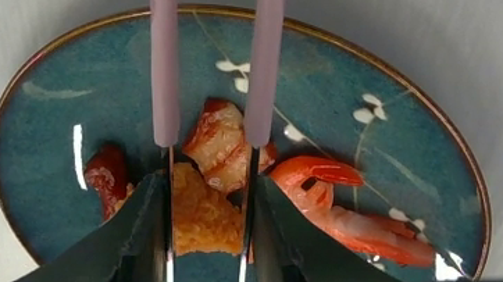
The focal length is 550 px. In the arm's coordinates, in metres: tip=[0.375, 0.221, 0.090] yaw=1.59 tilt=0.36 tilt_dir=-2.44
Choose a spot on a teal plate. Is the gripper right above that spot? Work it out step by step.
Teal plate: at (81, 95)
Where the gripper would land: (250, 72)
Error right in the image ≈ -0.068 m
Error up in the image ≈ -0.017 m
Image right, in the arm's axes = (cos(yaw), sin(yaw)) = (cos(1.59), sin(1.59)) = (-0.019, 1.000)
Image up, in the arm's axes = (-sin(yaw), cos(yaw)) = (-1.000, -0.019)
Move = error right × image right + error up × image up = -0.068 × (-0.019, 1.000) + (-0.017) × (-1.000, -0.019) = (0.018, -0.068) m
Goal = tip + move = (0.375, 0.221) + (0.018, -0.068) = (0.393, 0.153) m
Distance to move = √(0.018² + (-0.068)²) = 0.070 m
Lined up (within 0.02 m)? 0.070 ≥ 0.02, so no
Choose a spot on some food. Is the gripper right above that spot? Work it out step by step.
Food: at (371, 234)
Where the gripper would land: (250, 72)
Error right in the image ≈ 0.054 m
Error up in the image ≈ -0.070 m
Image right, in the arm's axes = (cos(yaw), sin(yaw)) = (cos(1.59), sin(1.59)) = (-0.019, 1.000)
Image up, in the arm's axes = (-sin(yaw), cos(yaw)) = (-1.000, -0.019)
Move = error right × image right + error up × image up = 0.054 × (-0.019, 1.000) + (-0.070) × (-1.000, -0.019) = (0.069, 0.055) m
Goal = tip + move = (0.375, 0.221) + (0.069, 0.055) = (0.444, 0.276) m
Distance to move = √(0.069² + 0.055²) = 0.088 m
Lined up (within 0.02 m)? 0.088 ≥ 0.02, so no
